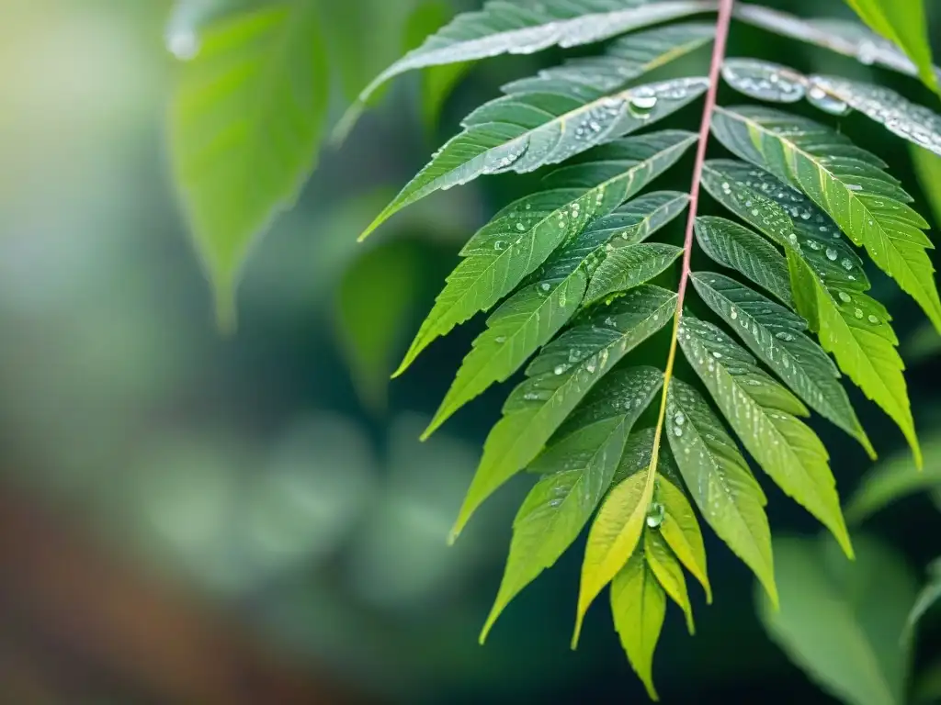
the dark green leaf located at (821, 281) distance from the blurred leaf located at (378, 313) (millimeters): 164
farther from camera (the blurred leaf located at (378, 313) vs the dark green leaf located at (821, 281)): blurred leaf
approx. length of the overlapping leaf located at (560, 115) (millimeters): 79
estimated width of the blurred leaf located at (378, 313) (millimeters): 23
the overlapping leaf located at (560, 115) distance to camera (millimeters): 194
